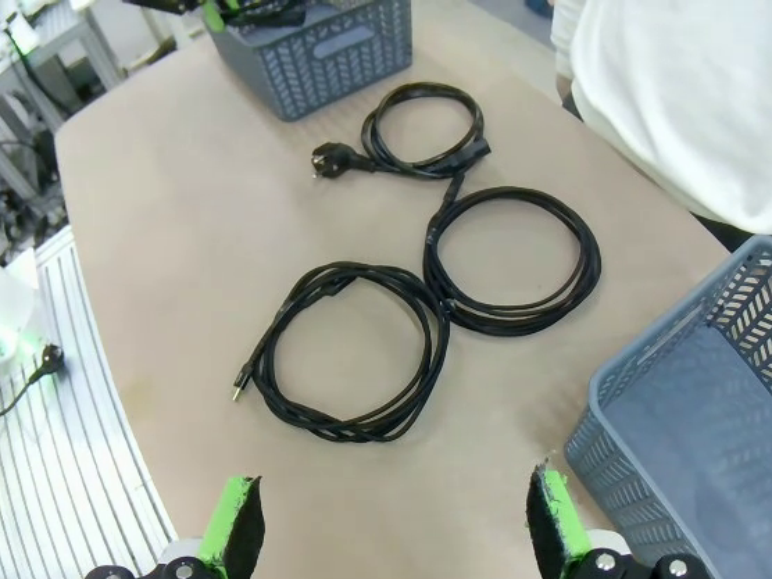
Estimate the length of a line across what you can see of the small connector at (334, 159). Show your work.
Real span ~ 5.3 cm
Edge pixels: (313, 163), (361, 155)
Span in pixels = sqrt((361 - 313)**2 + (163 - 155)**2) = 49 px
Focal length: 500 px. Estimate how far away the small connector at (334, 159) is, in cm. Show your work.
Depth = focal length * real span / span in pixels = 500 * 5.3 / 49 = 54.1 cm
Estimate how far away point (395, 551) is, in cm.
36.6
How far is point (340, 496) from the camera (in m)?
0.39
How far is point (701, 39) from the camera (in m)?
0.34
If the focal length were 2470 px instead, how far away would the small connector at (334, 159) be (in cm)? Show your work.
Depth = focal length * real span / span in pixels = 2470 * 5.3 / 49 = 267.2 cm
